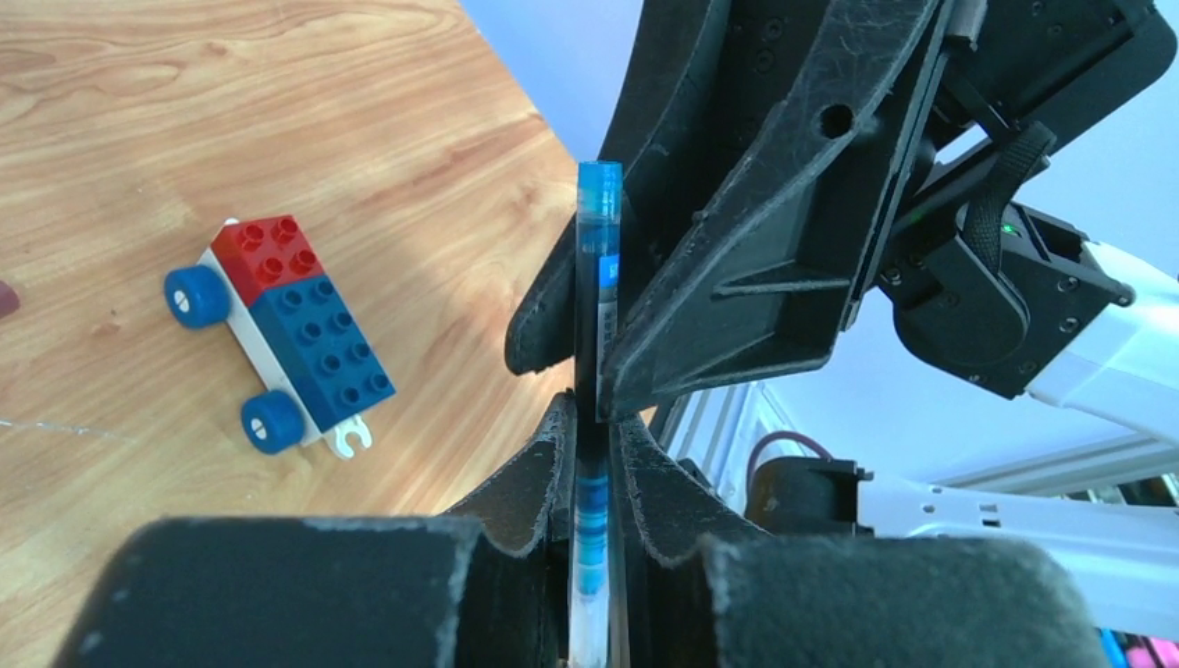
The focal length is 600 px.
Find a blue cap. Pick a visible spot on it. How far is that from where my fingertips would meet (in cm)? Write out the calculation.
Where the fingertips would meet: at (594, 410), depth ≈ 14.9 cm
Blue cap: at (599, 174), depth ≈ 12.4 cm
Ahead = object depth − fingertip depth = 12.4 − 14.9 = -2.5 cm
Right of the fingertips ≈ 0.1 cm
Down from the fingertips ≈ -5.1 cm
Total distance = √(ahead² + right² + down²) = √((-2.5)² + 0.1² + (-5.1)²) = 5.7 cm
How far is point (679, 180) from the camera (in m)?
0.159
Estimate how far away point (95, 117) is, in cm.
27.1
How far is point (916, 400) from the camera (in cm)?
63.3
